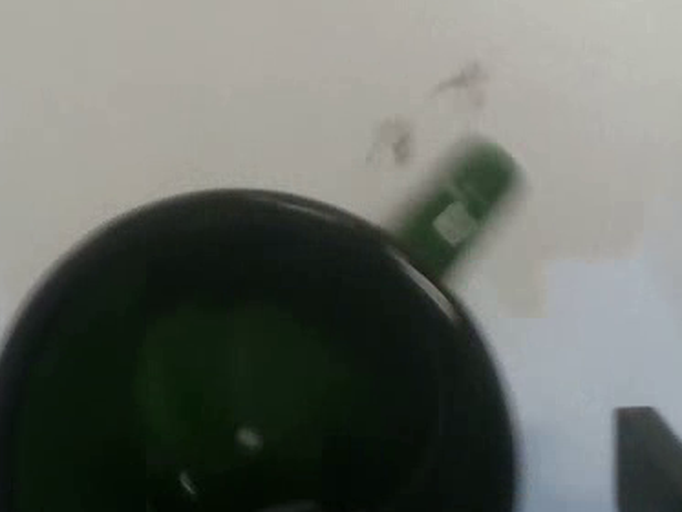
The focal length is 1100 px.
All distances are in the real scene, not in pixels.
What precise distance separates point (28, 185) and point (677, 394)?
160 mm

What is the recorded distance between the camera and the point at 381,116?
258mm

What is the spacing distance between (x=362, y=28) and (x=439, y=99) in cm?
2.4

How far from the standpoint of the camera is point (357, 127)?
0.258 meters

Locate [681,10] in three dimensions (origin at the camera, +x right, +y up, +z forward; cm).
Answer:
(7.5, 5.4, 25.2)

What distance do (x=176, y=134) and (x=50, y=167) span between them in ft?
0.104

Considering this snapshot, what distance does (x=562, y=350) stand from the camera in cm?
25.9

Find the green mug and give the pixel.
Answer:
(238, 399)

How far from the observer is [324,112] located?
25.9 cm

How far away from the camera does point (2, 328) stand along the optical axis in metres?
0.268

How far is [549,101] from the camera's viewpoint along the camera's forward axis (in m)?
0.255

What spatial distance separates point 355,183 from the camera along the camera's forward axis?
0.259 metres

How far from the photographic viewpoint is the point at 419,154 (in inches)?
10.15

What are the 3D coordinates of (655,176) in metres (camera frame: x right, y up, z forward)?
(0.071, 0.018, 0.255)

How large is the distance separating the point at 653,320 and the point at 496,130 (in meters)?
0.056
